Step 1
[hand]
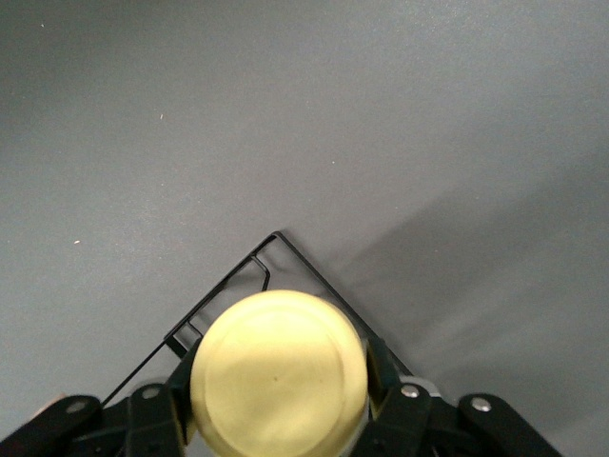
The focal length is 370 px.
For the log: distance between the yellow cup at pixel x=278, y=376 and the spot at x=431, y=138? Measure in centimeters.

20.7 cm

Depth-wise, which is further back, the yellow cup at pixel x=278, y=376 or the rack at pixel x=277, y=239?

the rack

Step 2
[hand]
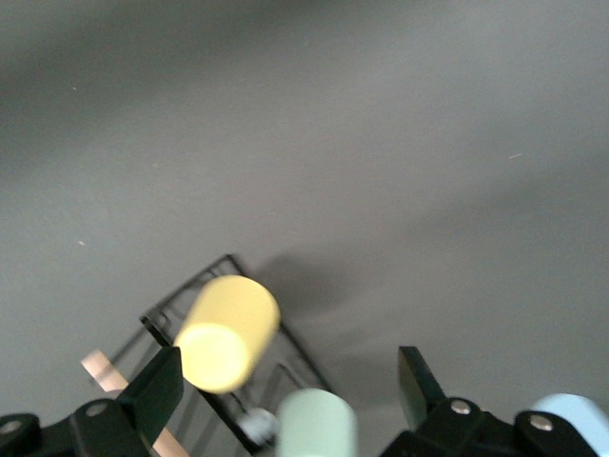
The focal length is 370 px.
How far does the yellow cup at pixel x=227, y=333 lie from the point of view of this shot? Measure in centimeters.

26.1 cm

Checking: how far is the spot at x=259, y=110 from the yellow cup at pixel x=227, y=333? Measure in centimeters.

23.3 cm

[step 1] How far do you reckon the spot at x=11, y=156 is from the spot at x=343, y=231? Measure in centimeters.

27.3 cm

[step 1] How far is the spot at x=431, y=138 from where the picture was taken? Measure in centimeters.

26.5 cm

